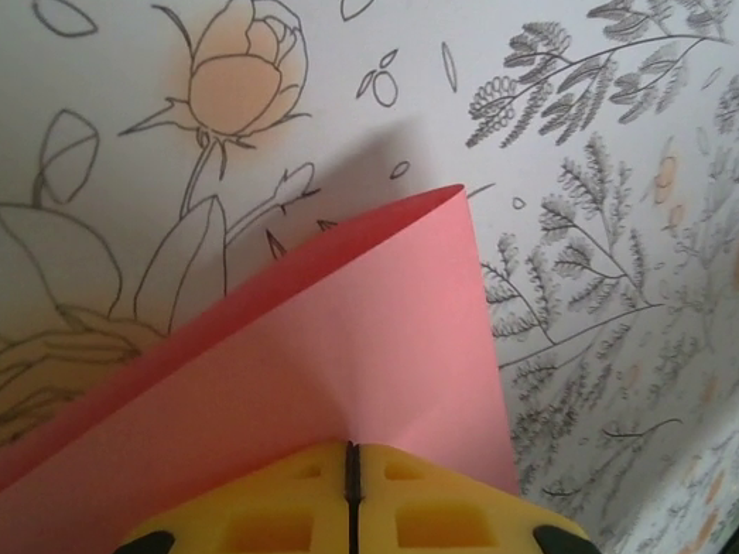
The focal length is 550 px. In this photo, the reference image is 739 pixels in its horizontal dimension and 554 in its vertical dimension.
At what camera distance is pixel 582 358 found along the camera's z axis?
0.523 ft

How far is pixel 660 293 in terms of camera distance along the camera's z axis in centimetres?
18.3

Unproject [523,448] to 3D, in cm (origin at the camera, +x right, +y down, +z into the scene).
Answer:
(4.2, 4.7, 15.3)

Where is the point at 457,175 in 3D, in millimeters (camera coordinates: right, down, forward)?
(16, -19, 102)

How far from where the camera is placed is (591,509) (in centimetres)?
20.2

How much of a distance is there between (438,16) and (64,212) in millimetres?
63

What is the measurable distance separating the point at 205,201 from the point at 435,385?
57 mm

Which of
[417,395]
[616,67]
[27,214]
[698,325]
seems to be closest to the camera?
[27,214]

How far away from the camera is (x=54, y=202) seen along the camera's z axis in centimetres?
6.0

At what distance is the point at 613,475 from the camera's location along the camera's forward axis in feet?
0.679

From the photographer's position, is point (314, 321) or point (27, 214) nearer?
point (27, 214)

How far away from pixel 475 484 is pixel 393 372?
26mm

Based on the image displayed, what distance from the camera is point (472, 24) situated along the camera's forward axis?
9.3 cm

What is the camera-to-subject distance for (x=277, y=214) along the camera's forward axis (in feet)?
0.260

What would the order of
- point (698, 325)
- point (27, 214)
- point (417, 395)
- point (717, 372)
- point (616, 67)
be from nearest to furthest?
point (27, 214) < point (417, 395) < point (616, 67) < point (698, 325) < point (717, 372)

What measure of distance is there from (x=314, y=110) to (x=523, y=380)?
93mm

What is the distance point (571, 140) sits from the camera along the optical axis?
123mm

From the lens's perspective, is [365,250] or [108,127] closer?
[108,127]

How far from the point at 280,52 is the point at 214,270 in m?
0.031

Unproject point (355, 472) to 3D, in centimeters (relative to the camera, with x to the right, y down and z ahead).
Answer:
(-0.2, 2.8, 7.8)

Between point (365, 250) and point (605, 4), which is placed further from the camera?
point (605, 4)

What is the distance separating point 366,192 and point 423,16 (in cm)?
2.9

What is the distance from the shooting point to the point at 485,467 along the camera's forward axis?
0.131 metres
